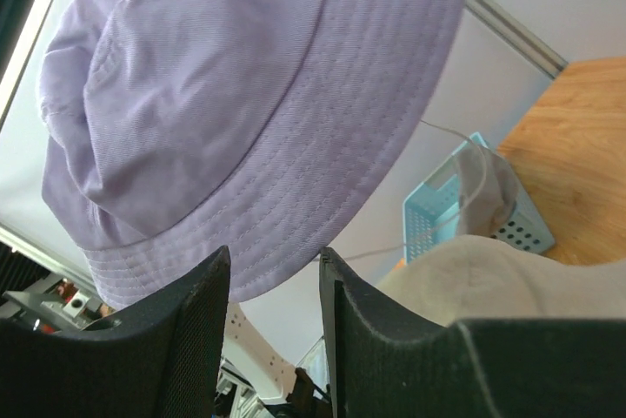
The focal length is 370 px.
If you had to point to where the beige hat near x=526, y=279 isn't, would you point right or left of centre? left
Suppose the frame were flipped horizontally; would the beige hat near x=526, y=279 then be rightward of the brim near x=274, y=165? no
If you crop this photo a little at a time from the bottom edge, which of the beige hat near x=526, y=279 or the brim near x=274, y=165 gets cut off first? the beige hat
